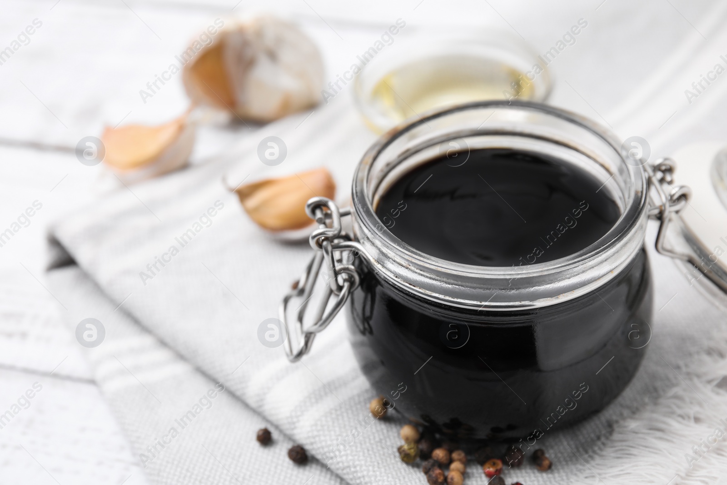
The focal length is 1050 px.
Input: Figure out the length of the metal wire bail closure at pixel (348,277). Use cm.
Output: 10.5 cm.
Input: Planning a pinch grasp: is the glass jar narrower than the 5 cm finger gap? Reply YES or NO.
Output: NO.
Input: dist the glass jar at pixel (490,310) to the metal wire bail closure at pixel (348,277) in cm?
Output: 3.9 cm.
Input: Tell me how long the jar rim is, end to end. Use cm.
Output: 6.8 cm.
